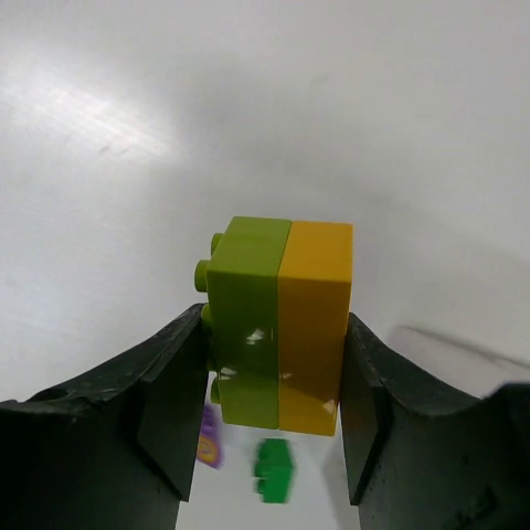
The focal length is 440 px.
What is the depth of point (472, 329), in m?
0.341
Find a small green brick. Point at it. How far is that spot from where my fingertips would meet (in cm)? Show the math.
Where the fingertips would meet: at (272, 317), depth ≈ 14.9 cm
Small green brick: at (274, 468), depth ≈ 30.4 cm
Ahead = object depth − fingertip depth = 30.4 − 14.9 = 15.5 cm
Right of the fingertips ≈ -0.5 cm
Down from the fingertips ≈ 12.4 cm
Distance = √(ahead² + right² + down²) = √(15.5² + (-0.5)² + 12.4²) = 19.9 cm
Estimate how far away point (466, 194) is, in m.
0.306
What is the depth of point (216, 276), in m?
0.115
